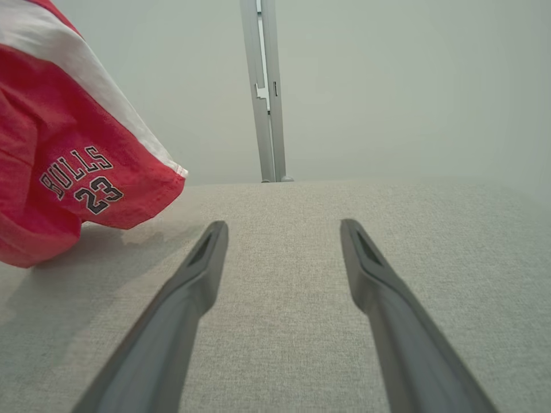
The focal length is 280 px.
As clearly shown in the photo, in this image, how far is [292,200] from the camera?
0.427 meters

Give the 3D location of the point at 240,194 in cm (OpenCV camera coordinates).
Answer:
(-5.7, -1.9, 46.3)

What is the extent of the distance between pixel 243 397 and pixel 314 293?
0.104 m

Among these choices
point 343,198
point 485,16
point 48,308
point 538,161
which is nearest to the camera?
point 48,308

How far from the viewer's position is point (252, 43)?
67.3 centimetres

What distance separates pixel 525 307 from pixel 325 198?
25.5 centimetres

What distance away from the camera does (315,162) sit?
818 mm

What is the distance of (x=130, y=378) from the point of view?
5.5cm

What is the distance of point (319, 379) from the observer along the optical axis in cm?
19.9

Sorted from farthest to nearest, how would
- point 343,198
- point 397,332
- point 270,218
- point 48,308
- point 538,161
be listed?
point 538,161, point 343,198, point 270,218, point 48,308, point 397,332

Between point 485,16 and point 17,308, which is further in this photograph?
point 485,16

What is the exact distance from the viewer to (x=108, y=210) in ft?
0.940

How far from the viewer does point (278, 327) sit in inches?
9.24

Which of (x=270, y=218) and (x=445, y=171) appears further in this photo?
(x=445, y=171)

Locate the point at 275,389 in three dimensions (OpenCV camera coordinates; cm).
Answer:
(0.0, 12.9, 19.5)

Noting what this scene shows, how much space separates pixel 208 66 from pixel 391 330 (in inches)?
30.19

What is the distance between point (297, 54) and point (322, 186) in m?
0.402

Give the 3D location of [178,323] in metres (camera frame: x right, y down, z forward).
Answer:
(-0.024, 0.029, 0.068)

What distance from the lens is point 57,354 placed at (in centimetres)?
22.6

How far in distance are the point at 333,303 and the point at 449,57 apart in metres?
0.702

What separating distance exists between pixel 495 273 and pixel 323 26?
2.058 ft

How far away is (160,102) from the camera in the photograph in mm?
752

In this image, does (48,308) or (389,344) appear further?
(48,308)
